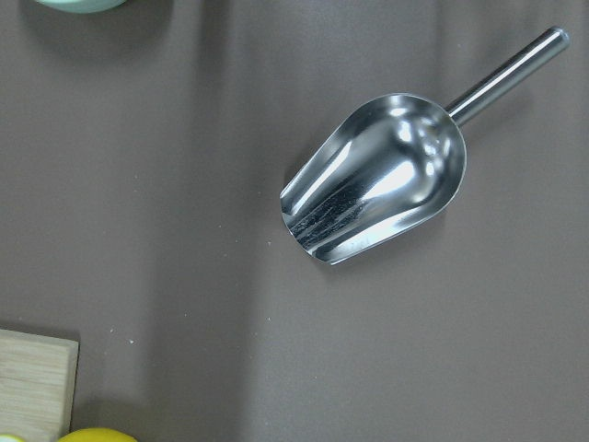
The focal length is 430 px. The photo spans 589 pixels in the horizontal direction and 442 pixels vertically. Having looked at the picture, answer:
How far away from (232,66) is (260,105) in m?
0.041

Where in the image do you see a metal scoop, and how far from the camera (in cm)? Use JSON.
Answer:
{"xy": [378, 175], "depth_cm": 32.8}

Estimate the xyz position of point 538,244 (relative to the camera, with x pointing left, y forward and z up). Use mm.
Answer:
(-198, 347, -20)

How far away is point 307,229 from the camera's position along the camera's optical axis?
1.125ft

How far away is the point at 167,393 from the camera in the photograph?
35.9 centimetres

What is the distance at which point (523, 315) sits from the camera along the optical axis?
347 millimetres

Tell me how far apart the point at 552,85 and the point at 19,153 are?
45.2 cm

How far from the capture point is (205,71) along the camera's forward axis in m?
0.360

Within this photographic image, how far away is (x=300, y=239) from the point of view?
1.138ft

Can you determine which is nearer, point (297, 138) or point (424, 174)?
point (424, 174)

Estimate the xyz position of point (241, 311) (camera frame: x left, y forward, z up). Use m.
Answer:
(0.045, 0.357, -0.077)

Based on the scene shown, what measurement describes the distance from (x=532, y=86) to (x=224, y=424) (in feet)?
1.246

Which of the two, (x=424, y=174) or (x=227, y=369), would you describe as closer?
(x=424, y=174)

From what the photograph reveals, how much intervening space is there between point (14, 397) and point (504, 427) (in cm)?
40.4

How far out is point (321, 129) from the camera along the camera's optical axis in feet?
1.167

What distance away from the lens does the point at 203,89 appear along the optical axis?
360 mm

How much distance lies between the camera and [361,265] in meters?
0.353
